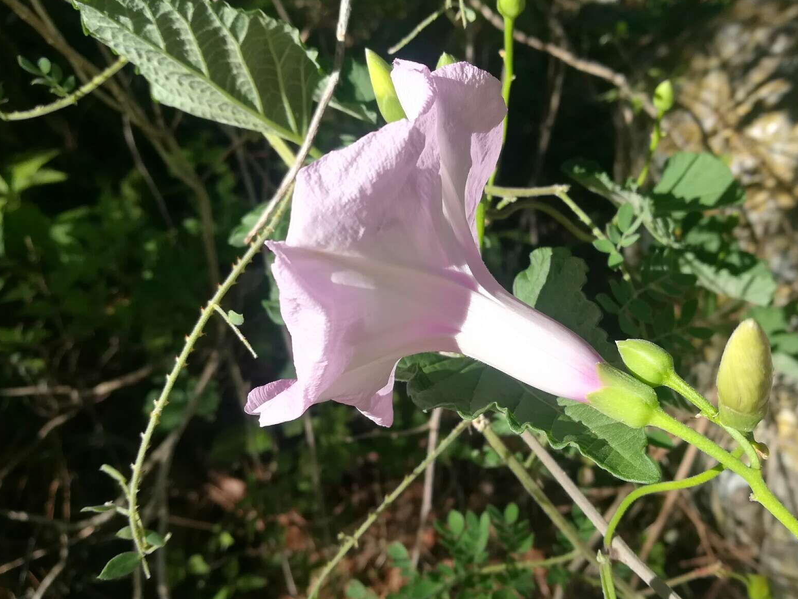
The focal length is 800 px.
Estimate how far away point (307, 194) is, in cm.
15.6
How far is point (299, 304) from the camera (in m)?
0.159
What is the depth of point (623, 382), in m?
0.185
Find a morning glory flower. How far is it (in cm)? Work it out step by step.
Location: (406, 260)
Opposite edges: (381, 423), (444, 67)
Apparent span = √((444 − 381)² + (423 − 67)²) = 362 px
Physical span ≈ 8.0 cm
Distance = focal length × physical span ÷ apparent span = 800 × 8.0 ÷ 362 = 17.7 cm
